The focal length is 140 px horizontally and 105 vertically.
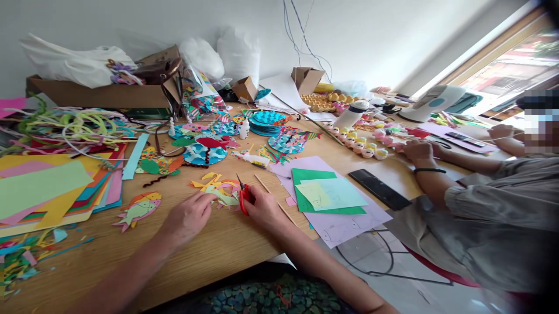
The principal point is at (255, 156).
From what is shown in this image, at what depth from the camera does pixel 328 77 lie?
123.4cm

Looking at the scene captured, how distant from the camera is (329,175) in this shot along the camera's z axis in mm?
434

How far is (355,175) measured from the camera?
45.6cm

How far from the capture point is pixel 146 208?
0.302 meters

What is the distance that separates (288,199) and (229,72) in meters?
0.978

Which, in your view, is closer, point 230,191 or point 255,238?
point 255,238

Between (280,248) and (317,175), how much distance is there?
10.72 inches

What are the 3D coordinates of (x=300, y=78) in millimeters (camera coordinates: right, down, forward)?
(307, -706, 931)

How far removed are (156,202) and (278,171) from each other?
1.086ft

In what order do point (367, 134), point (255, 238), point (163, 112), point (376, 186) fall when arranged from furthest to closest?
1. point (367, 134)
2. point (163, 112)
3. point (376, 186)
4. point (255, 238)

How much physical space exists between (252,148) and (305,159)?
7.72 inches

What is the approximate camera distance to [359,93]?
1.082m

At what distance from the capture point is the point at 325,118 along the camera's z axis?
0.801 meters

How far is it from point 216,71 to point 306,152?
0.757m

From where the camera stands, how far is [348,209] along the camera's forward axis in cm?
34.9

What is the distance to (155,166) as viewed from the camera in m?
0.387

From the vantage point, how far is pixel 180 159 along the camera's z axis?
0.418m

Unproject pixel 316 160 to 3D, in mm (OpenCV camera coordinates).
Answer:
(221, 19, 490)

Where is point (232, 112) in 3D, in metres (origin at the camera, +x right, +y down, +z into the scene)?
(-0.119, -0.314, 0.730)

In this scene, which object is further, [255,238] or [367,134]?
[367,134]

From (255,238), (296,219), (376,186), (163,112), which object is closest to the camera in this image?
(255,238)

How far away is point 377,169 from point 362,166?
57 mm

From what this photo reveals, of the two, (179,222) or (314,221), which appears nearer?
(179,222)
